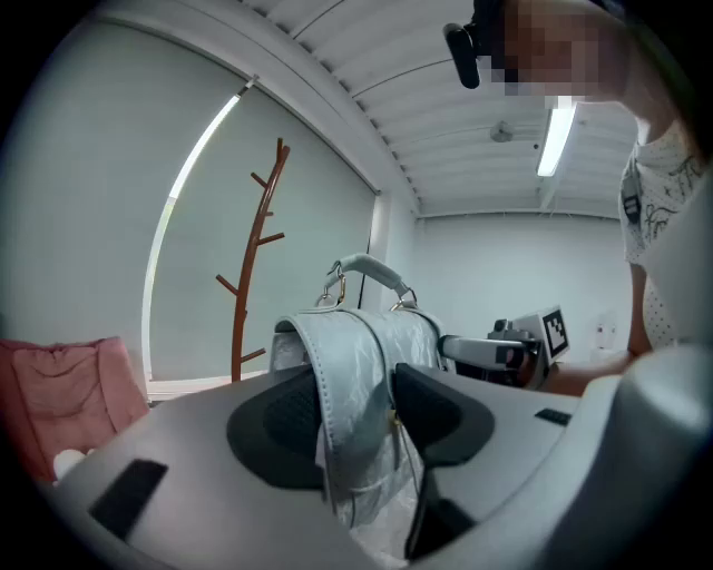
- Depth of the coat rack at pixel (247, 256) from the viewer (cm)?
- It's about 47 cm away.
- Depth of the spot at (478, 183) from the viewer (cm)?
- It's about 180 cm away.
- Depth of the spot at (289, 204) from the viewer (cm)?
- It's about 108 cm away.
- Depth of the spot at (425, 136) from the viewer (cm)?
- It's about 141 cm away.
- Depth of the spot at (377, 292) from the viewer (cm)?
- It's about 180 cm away.
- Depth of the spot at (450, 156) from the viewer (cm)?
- It's about 156 cm away.
